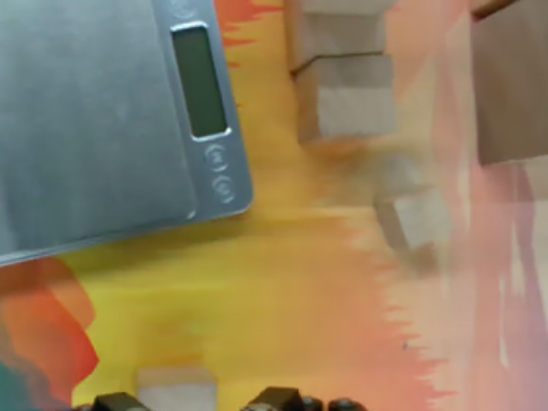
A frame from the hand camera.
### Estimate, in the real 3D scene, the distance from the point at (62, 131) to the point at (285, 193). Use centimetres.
Approximately 9.3 cm.

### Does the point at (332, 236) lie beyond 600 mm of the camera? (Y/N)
N

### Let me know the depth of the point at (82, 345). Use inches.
Roughly 10.9 in from the viewpoint.

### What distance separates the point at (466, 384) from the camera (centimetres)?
It's roughly 31.3 cm from the lens.

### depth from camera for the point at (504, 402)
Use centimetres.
31.6 cm from the camera.

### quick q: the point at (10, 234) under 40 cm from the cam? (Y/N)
Y

